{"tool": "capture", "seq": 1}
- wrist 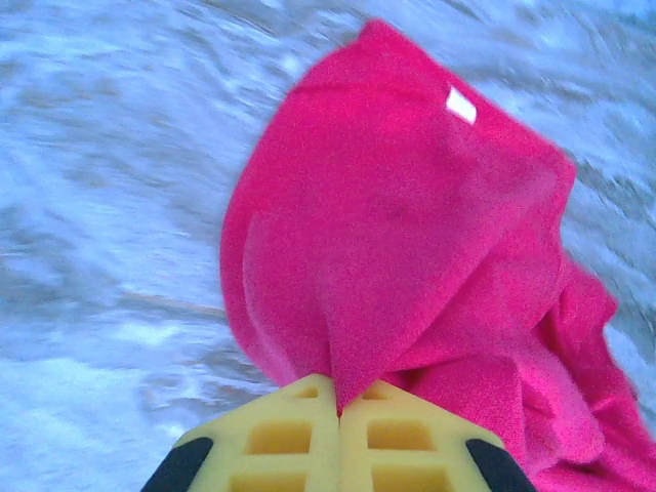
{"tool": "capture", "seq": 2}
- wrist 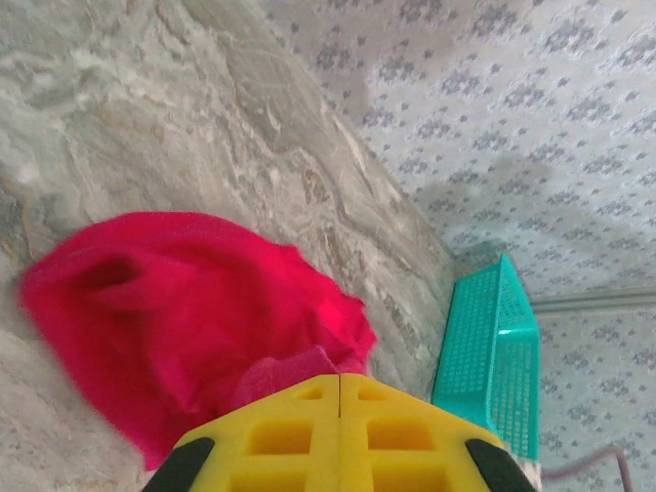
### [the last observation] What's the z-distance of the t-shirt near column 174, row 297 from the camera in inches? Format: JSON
{"value_in": 11.1}

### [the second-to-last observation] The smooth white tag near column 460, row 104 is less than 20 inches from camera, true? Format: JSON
{"value": true}

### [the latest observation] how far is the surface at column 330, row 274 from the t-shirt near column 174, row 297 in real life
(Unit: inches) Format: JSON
{"value_in": 9.7}

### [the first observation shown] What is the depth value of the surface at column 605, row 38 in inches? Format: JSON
{"value_in": 17.7}

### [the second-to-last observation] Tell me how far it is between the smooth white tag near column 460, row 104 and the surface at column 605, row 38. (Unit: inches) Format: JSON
{"value_in": 9.8}

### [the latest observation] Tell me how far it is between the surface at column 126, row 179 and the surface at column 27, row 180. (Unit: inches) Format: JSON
{"value_in": 2.7}

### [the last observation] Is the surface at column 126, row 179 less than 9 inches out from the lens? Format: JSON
{"value": false}

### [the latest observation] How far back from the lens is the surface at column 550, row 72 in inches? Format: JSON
{"value_in": 19.5}

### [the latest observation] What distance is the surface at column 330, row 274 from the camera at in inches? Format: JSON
{"value_in": 19.9}

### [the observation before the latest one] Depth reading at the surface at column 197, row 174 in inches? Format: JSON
{"value_in": 11.3}

